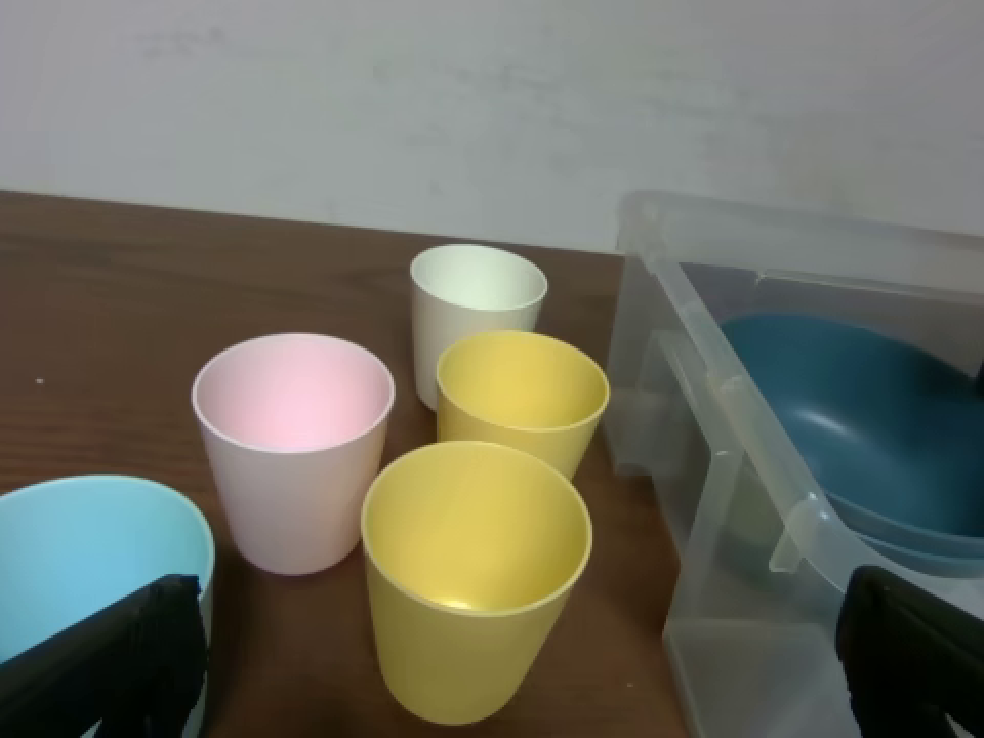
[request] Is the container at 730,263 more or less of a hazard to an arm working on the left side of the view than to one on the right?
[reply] Less
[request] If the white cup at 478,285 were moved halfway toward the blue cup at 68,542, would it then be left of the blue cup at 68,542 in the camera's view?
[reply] No
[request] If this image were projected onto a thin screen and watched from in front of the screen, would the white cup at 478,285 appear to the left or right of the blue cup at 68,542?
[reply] Right
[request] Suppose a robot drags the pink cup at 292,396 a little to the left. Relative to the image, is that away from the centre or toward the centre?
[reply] Away from the centre
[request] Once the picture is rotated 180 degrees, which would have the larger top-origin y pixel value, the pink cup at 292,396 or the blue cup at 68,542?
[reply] The pink cup
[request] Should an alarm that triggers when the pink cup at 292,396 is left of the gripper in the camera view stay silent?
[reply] No
